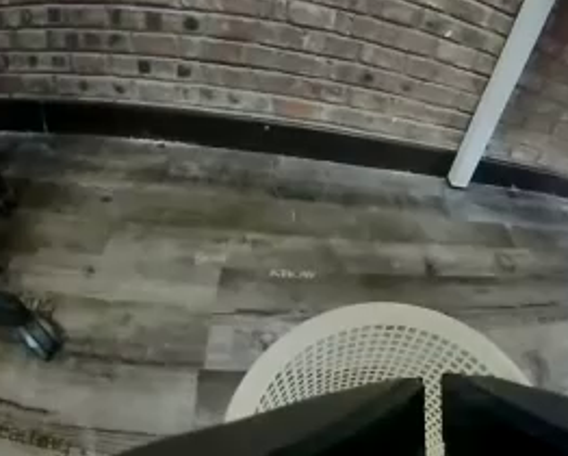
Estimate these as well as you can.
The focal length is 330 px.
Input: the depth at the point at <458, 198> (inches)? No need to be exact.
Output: 33 in.
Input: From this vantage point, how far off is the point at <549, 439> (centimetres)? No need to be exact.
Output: 5 cm.
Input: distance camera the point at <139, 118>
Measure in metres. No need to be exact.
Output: 0.88 m.
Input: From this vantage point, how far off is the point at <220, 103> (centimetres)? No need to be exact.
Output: 85 cm.
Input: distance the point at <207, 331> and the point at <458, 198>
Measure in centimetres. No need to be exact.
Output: 72 cm.
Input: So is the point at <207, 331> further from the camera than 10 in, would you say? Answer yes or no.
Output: Yes.
